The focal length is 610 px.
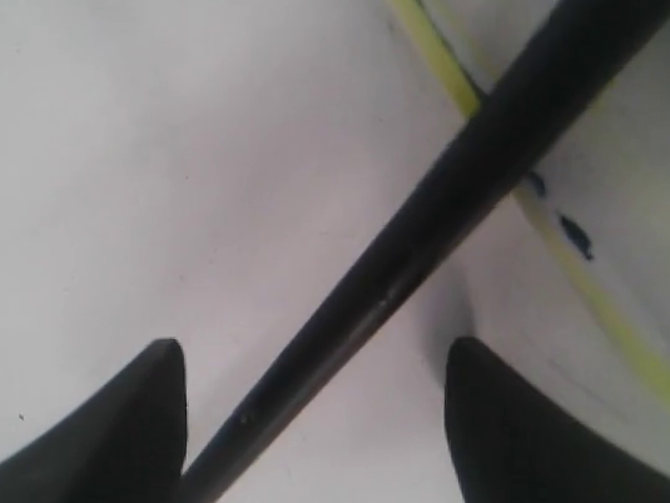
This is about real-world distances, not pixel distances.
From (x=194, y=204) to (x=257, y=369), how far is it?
0.048 metres

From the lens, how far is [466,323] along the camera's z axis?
13.4cm

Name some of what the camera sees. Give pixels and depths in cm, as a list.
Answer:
- brush handle [447, 197]: 9.1 cm

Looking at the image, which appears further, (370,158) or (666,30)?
(370,158)

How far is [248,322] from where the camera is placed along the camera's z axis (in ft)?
0.549

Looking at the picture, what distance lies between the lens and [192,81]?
155mm

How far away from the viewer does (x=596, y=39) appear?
0.253 ft

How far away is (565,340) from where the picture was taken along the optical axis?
123mm

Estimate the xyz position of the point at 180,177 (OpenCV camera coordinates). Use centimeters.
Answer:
(-4.2, -2.0, 16.6)

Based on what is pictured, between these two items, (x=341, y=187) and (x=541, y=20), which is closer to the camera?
(x=541, y=20)

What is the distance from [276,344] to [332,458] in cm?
3.3

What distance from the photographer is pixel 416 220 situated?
0.311ft

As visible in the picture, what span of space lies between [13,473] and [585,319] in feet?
0.315

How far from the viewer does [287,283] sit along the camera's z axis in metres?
0.156

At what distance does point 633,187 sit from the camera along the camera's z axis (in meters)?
0.107

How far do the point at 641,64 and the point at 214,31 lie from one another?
0.094 m

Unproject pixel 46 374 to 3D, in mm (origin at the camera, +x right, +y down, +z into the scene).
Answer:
(-107, 46, 229)

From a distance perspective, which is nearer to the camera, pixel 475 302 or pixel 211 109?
pixel 475 302
